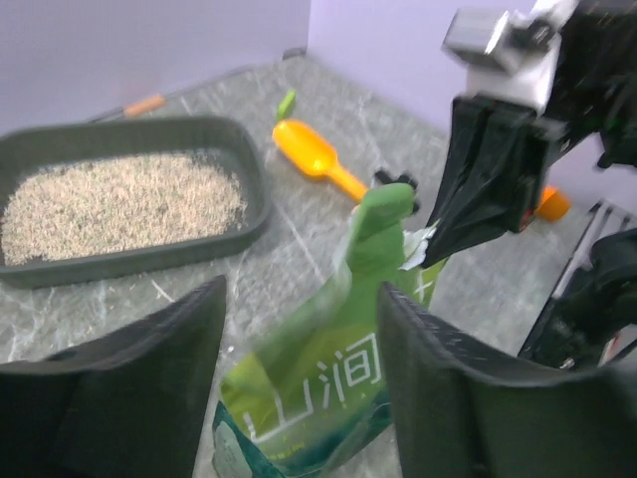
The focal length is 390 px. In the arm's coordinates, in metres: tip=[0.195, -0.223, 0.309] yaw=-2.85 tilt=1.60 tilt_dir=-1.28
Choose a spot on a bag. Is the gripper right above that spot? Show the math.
Bag: at (304, 402)
Going straight down, the gripper lands at: (285, 376)
Gap right in the image ≈ 0.013 m
Gap up in the image ≈ -0.005 m
Image right, in the arm's axes = (cos(yaw), sin(yaw)) = (cos(-2.85), sin(-2.85)) = (-0.958, -0.287)
Image up, in the arm's axes = (-sin(yaw), cos(yaw)) = (0.287, -0.958)
Move = gap right × image right + gap up × image up = 0.013 × (-0.958, -0.287) + (-0.005) × (0.287, -0.958) = (-0.014, 0.001) m
Target = tip + move = (0.195, -0.223) + (-0.014, 0.001) = (0.181, -0.222) m
Distance to move = √((-0.014)² + 0.001²) = 0.014 m
Lined up (within 0.02 m)? 0.014 < 0.02, so yes
